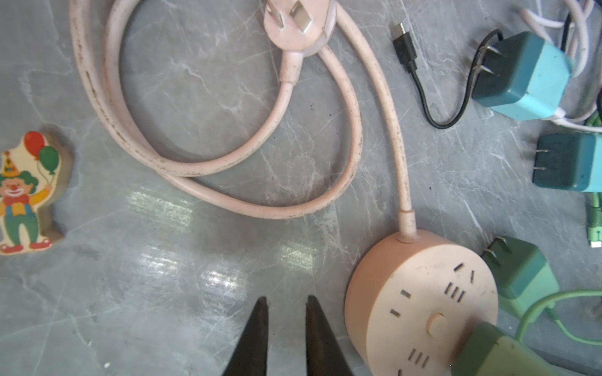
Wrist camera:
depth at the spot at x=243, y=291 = 14.8 cm.
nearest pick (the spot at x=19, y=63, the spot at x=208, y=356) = The spot at x=19, y=63.
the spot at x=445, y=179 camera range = 18.1 cm.
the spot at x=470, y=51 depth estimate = 17.4 cm.
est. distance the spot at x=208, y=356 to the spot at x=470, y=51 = 26.8 cm.
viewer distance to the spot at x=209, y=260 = 14.0 cm.
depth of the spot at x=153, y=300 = 13.4 cm.
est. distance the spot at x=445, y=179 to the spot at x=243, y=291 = 16.3 cm.
